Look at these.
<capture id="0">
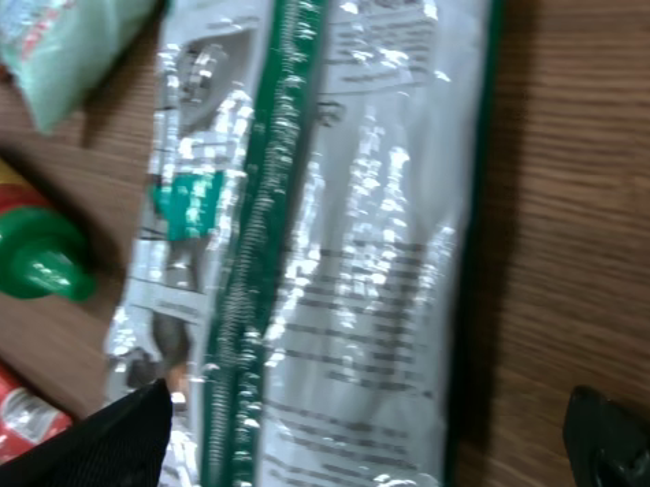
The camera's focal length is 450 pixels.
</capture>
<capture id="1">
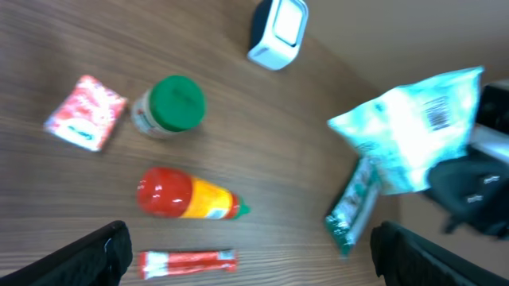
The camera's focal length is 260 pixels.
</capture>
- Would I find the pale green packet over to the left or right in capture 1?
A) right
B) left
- A
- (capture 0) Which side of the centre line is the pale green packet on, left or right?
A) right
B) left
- B
